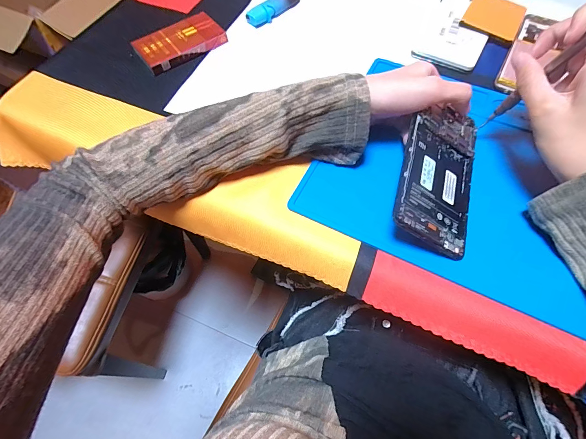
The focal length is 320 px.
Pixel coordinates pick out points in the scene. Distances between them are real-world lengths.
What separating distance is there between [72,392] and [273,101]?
3.417ft

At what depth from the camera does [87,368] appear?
53.3 centimetres

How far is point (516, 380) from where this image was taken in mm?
302

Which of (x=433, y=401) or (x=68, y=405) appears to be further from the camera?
(x=68, y=405)

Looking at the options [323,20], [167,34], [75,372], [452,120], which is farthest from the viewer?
[75,372]

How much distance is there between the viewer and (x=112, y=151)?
0.827ft

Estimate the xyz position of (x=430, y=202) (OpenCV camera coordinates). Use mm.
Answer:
(110, -13, 258)

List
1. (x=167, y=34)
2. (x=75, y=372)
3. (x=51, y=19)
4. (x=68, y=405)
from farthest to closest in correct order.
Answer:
(x=68, y=405), (x=51, y=19), (x=75, y=372), (x=167, y=34)

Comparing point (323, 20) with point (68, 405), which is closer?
point (323, 20)

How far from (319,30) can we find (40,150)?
38.6 cm

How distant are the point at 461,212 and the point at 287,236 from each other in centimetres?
14.9

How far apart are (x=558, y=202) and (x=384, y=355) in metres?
0.188

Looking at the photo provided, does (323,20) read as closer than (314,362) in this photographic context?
No

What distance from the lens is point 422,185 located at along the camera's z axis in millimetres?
260

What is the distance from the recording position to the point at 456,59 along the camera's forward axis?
370 mm

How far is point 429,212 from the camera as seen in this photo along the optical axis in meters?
0.254

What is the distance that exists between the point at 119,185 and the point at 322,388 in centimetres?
24.7

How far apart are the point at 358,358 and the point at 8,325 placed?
0.265 metres

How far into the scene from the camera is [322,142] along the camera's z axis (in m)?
0.280

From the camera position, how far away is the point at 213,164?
27.1 centimetres

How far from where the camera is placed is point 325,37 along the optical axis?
1.358 feet

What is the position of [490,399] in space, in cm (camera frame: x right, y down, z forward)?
(18.3, 16.8, 29.6)

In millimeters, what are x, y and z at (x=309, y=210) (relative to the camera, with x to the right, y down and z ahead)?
(15, -8, 284)
